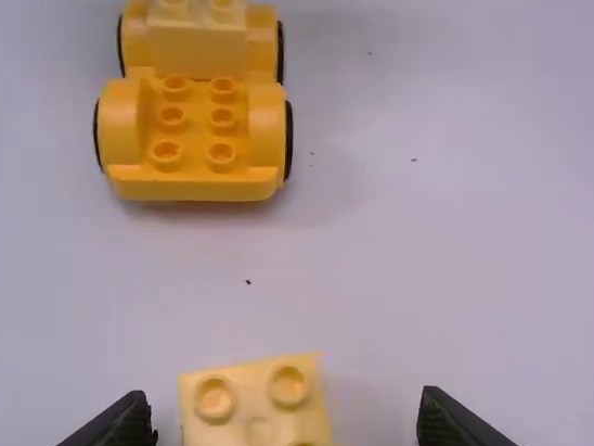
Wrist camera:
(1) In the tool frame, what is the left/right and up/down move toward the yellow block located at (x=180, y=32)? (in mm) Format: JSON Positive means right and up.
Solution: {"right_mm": -34, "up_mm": 79}
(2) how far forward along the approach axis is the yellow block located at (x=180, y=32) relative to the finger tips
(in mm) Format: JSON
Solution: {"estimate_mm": 85}
